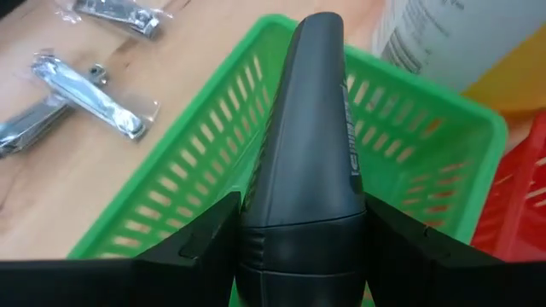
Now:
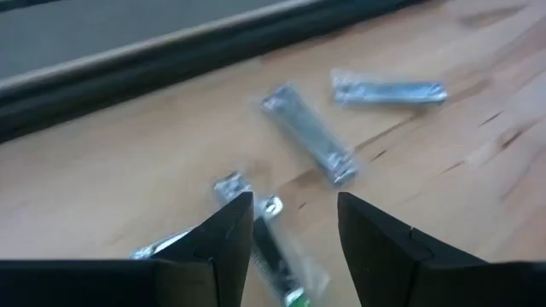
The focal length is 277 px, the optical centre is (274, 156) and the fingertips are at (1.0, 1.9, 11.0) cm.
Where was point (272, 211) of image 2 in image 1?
[98, 75]
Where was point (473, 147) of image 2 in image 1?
out of view
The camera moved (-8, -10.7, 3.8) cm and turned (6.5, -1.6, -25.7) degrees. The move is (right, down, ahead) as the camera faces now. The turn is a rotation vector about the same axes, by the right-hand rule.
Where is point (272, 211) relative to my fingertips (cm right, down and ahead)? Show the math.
Same point in image 1: (98, 75)
Lens distortion: small
Without the rotation = (98, 75) rotated by (-6.5, 1.6, 25.7) degrees = (158, 46)
Shift in y = 46 − 211 = -165 px
Pixels from centre = 46 − 156 = -110 px
Depth = (focal length × move down − pixels from centre × move ahead) ÷ shift = (277 × (-10.7) − (-110) × 3.8) ÷ (-165) = (-2963.9 − (-418)) ÷ (-165) = -2545.9 ÷ (-165) = 15.4 cm
Right of the camera = (x − centre x) × depth ÷ focal length = (272 − 274) × 15.4 ÷ 277 = -0.1 cm
Down from the camera = (y − centre y) × depth ÷ focal length = (211 − 156) × 15.4 ÷ 277 = 3.1 cm
Offset = (right, down, depth) − fingertips = (-0.1, 3.1, 15.4) − (1.0, 1.9, 11.0) = (-1.1, 1.2, 4.4) cm
Would the fingertips close on that exact spot? no
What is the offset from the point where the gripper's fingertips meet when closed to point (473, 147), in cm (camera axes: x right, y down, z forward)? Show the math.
Same point in image 1: out of view, so can't triangulate
Depth ≈ 19.7 cm
Right of the camera ≈ 14.3 cm
Down from the camera ≈ -0.6 cm
Offset = (right, down, depth) − fingertips = (14.3, -0.6, 19.7) − (1.0, 1.9, 11.0) = (13.3, -2.5, 8.7) cm
Would the fingertips close on that exact spot? no
